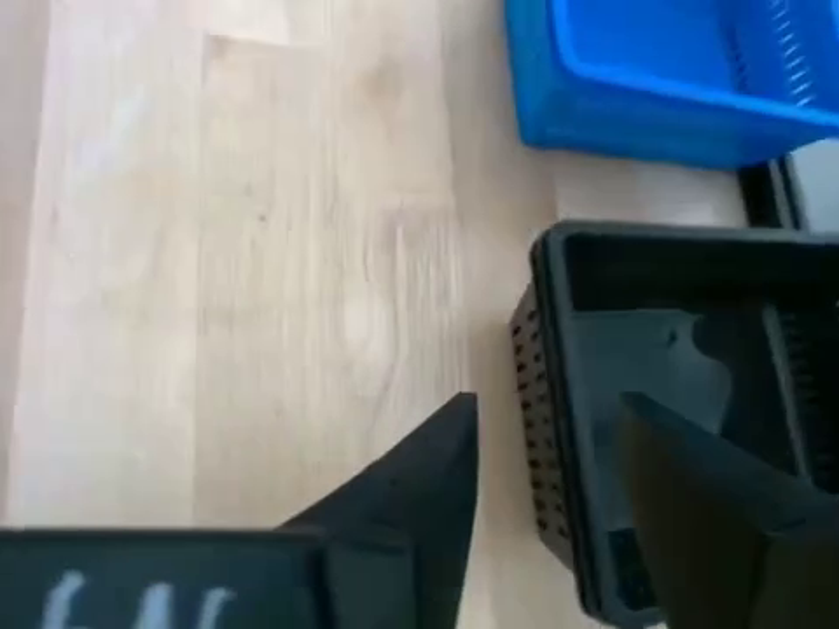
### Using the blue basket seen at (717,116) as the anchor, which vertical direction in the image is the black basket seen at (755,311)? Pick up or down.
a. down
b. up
a

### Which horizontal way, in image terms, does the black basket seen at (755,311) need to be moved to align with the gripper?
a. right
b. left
b

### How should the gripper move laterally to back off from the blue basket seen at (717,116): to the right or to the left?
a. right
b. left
b

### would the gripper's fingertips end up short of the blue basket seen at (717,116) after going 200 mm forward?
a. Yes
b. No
b

